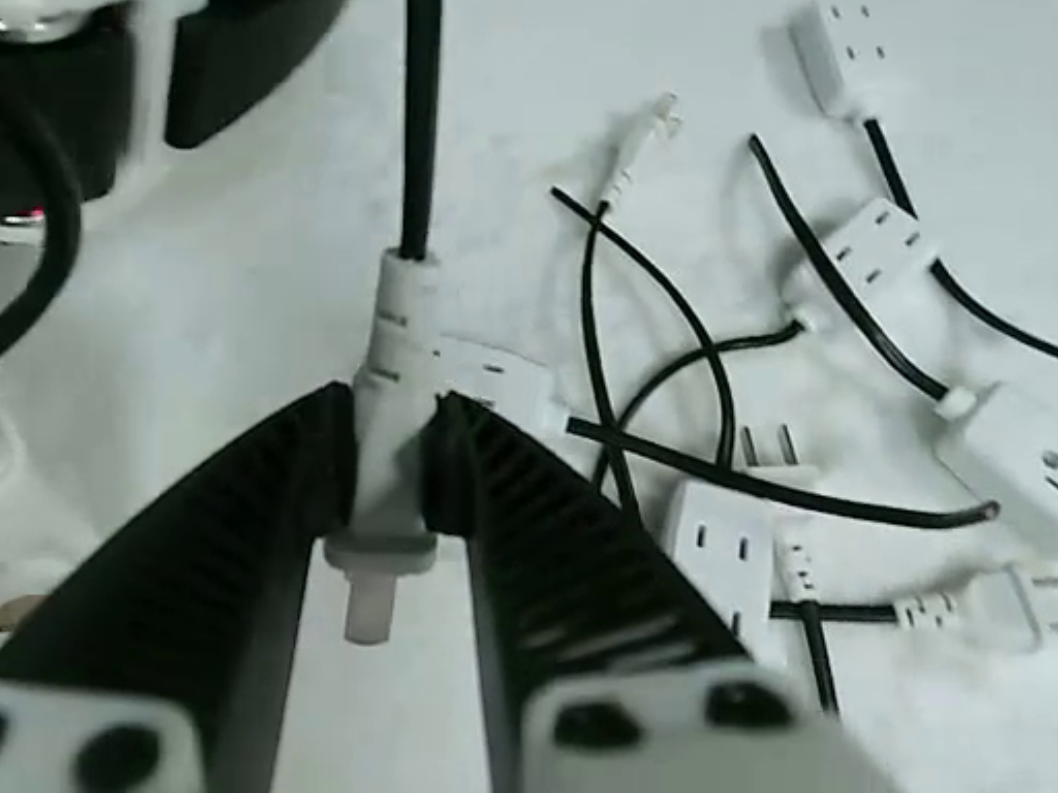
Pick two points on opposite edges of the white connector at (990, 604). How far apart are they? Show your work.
Physical span ≈ 2.3 cm
Edge pixels: (988, 572), (993, 648)
Apparent span = √((993 − 988)² + (648 − 572)²) = 76 px
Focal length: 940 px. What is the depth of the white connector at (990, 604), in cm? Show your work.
Distance = focal length × physical span ÷ apparent span = 940 × 2.3 ÷ 76 = 28.4 cm
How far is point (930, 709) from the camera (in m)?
0.258
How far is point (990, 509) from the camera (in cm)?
28.5
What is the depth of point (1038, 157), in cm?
37.1
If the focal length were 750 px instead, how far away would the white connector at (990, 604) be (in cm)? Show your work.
Distance = focal length × physical span ÷ apparent span = 750 × 2.3 ÷ 76 = 22.7 cm
